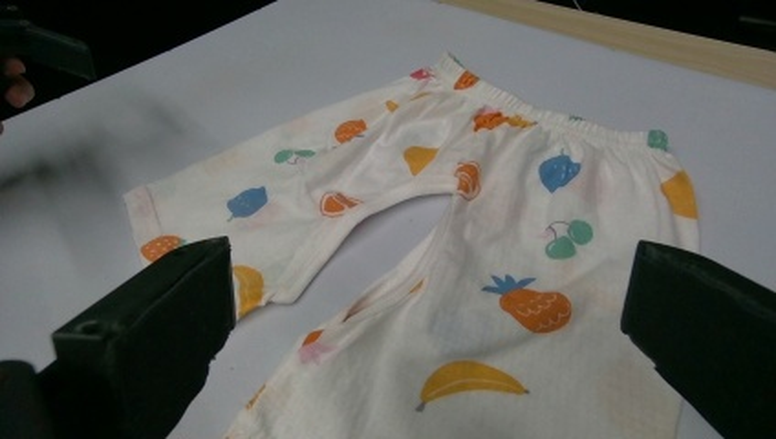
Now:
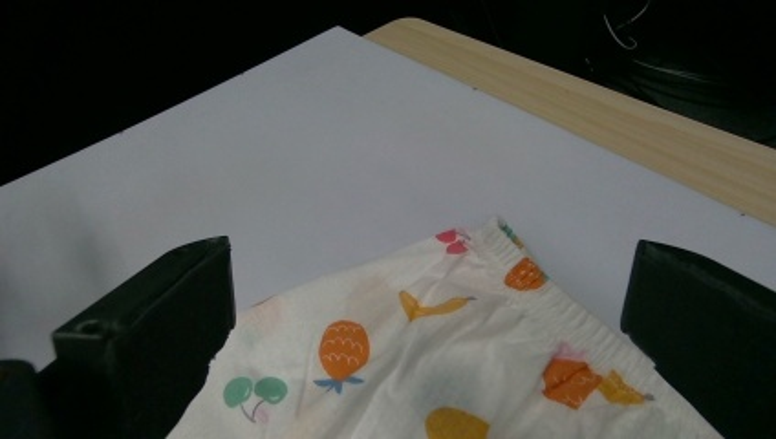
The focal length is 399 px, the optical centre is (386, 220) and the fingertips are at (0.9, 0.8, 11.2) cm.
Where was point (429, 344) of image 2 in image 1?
[404, 119]
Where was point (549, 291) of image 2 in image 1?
[481, 85]
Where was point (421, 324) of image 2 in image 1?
[400, 111]
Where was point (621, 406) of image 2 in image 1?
[518, 127]
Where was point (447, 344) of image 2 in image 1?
[417, 120]
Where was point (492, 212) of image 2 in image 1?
[444, 49]
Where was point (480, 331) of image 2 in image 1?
[437, 110]
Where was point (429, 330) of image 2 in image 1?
[404, 113]
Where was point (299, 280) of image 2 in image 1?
[318, 108]
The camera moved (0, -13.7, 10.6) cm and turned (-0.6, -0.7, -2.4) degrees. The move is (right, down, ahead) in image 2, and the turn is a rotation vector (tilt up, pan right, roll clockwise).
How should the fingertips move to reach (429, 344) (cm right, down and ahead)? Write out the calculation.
Match in image 1: (404, 119)
Lens distortion: small
With the camera's turn undone = (404, 119) rotated by (0.6, 0.7, 2.4) degrees = (413, 115)
Disparity in y = 115 − 344 = -229 px
Pixels from centre = 115 − 220 = -105 px
Depth = (focal length × move down − pixels from centre × move ahead) ÷ disparity = (399 × (-13.7) − (-105) × 10.6) ÷ (-229) = (-5466.3 − (-1113)) ÷ (-229) = -4353.3 ÷ (-229) = 19.0 cm
Right of the camera = (x − centre x) × depth ÷ focal length = (429 − 386) × 19.0 ÷ 399 = 2.0 cm
Down from the camera = (y − centre y) × depth ÷ focal length = (344 − 220) × 19.0 ÷ 399 = 5.9 cm
Offset = (right, down, depth) − fingertips = (2.0, 5.9, 19.0) − (0.9, 0.8, 11.2) = (1.1, 5.1, 7.8) cm
Between the fingers? no
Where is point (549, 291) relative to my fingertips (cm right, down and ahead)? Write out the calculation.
Match in image 1: (481, 85)
Lens distortion: small
With the camera's turn undone = (481, 85) rotated by (0.6, 0.7, 2.4) degrees = (492, 84)
Disparity in y = 84 − 291 = -207 px
Pixels from centre = 84 − 220 = -136 px
Depth = (focal length × move down − pixels from centre × move ahead) ÷ disparity = (399 × (-13.7) − (-136) × 10.6) ÷ (-207) = (-5466.3 − (-1441.6)) ÷ (-207) = -4024.7 ÷ (-207) = 19.4 cm
Right of the camera = (x − centre x) × depth ÷ focal length = (549 − 386) × 19.4 ÷ 399 = 7.9 cm
Down from the camera = (y − centre y) × depth ÷ focal length = (291 − 220) × 19.4 ÷ 399 = 3.5 cm
Offset = (right, down, depth) − fingertips = (7.9, 3.5, 19.4) − (0.9, 0.8, 11.2) = (7.0, 2.7, 8.2) cm
Between the fingers? no
